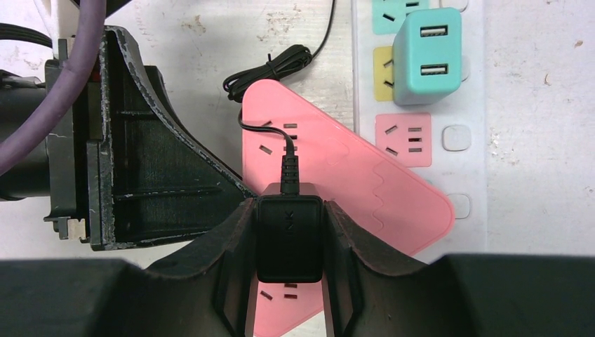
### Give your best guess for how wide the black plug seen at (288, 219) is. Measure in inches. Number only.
1.0

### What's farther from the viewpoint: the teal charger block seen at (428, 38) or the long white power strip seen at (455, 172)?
long white power strip

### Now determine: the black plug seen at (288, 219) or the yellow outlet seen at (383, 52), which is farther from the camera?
yellow outlet

